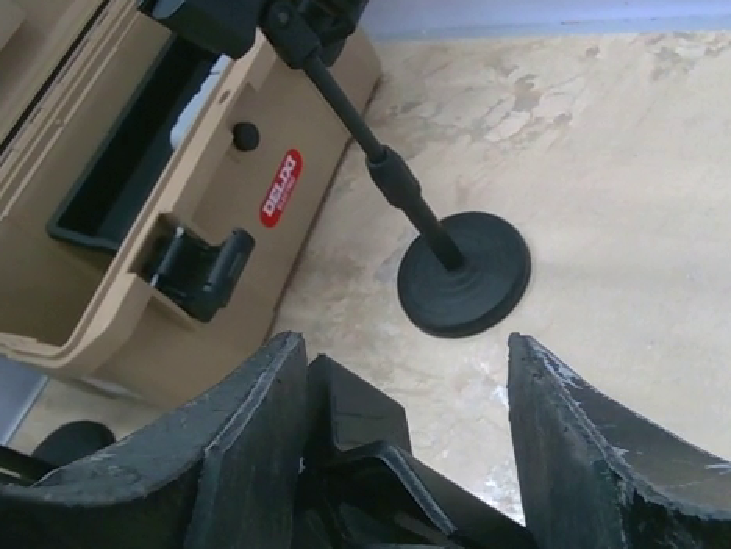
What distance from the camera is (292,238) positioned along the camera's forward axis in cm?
62.3

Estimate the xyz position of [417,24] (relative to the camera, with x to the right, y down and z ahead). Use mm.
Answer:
(59, -278, 750)

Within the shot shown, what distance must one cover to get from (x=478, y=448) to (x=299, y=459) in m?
0.377

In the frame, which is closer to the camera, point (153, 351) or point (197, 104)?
point (153, 351)

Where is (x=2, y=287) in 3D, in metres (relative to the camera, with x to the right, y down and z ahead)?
(-0.314, 0.011, 0.610)

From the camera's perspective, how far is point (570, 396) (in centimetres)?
10.2

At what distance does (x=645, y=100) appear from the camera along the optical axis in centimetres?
54.4

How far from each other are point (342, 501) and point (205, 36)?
0.261 m

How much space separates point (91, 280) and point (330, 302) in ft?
0.820

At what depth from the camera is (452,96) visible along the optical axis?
66.3 cm

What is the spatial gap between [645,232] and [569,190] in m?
0.077

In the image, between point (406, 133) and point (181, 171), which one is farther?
point (406, 133)

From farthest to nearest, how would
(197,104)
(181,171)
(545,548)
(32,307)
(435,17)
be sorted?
(435,17)
(32,307)
(197,104)
(181,171)
(545,548)

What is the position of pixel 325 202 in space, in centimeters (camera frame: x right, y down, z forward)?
(-3.8, -7.0, 66.5)

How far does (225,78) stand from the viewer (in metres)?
0.528

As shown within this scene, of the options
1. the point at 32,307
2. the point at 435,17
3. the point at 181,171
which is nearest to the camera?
the point at 181,171

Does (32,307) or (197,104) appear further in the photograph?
(32,307)

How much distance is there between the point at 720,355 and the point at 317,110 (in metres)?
0.405

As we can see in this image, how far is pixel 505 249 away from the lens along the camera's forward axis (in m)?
0.515

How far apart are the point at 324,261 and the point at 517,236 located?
18.9 cm

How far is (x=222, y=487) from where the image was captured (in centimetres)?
7.5

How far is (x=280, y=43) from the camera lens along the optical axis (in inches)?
13.99

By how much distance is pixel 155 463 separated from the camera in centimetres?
8.0
